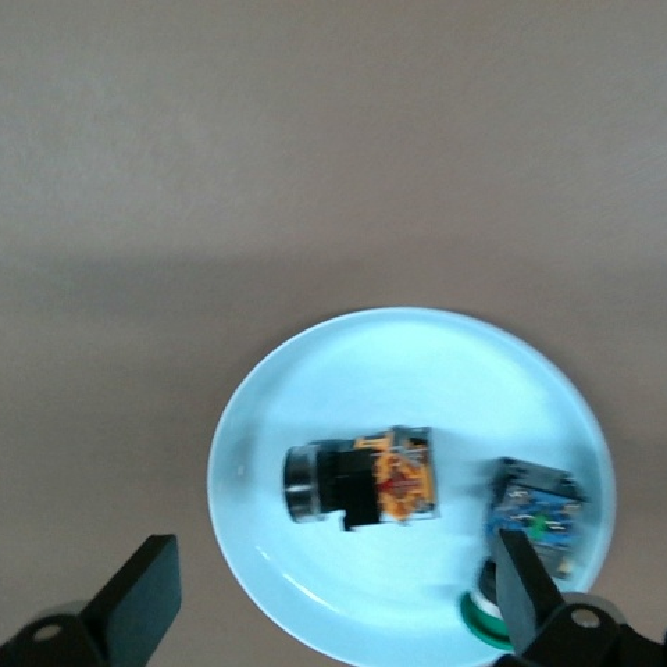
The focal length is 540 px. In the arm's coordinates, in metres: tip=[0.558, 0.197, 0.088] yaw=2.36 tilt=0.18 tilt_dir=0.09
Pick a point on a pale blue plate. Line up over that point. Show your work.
Pale blue plate: at (385, 367)
Spot straight below the gripper: (373, 437)
Error right in the image ≈ 0.004 m
Error up in the image ≈ 0.028 m
Image right, in the arm's axes = (cos(yaw), sin(yaw)) = (cos(2.36), sin(2.36)) = (-0.710, 0.704)
Image up, in the arm's axes = (-sin(yaw), cos(yaw)) = (-0.704, -0.710)
Move = error right * image right + error up * image up = 0.004 * (-0.710, 0.704) + 0.028 * (-0.704, -0.710) = (-0.023, -0.017) m
Target = tip + move = (0.558, 0.197) + (-0.023, -0.017) = (0.535, 0.180) m
Distance to move = sqrt((-0.023)^2 + (-0.017)^2) = 0.029 m
Lined up to begin with (within 0.02 m)? 0.029 >= 0.02, so no
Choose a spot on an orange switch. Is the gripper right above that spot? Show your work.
Orange switch: at (364, 480)
Spot straight below the gripper: (373, 437)
Error right in the image ≈ -0.002 m
Error up in the image ≈ -0.015 m
Image right, in the arm's axes = (cos(yaw), sin(yaw)) = (cos(2.36), sin(2.36)) = (-0.710, 0.704)
Image up, in the arm's axes = (-sin(yaw), cos(yaw)) = (-0.704, -0.710)
Move = error right * image right + error up * image up = -0.002 * (-0.710, 0.704) + (-0.015) * (-0.704, -0.710) = (0.012, 0.009) m
Target = tip + move = (0.558, 0.197) + (0.012, 0.009) = (0.570, 0.206) m
Distance to move = sqrt(0.012^2 + 0.009^2) = 0.015 m
Lined up (within 0.02 m)? 0.015 < 0.02, so yes
